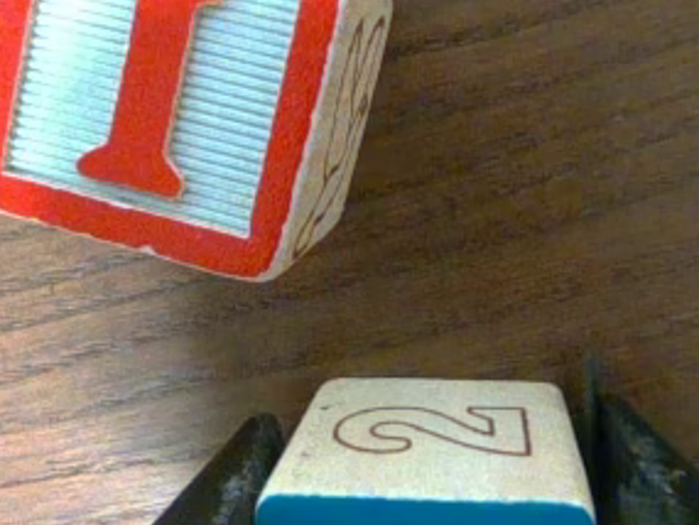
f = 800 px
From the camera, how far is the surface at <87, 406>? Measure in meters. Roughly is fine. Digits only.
0.11

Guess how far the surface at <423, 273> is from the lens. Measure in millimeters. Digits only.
98

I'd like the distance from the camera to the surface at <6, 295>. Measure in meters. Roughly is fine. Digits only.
0.11

